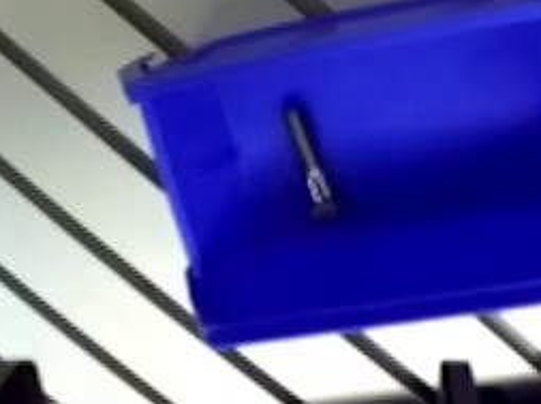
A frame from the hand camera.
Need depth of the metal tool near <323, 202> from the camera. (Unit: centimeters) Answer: roughly 33.1 cm
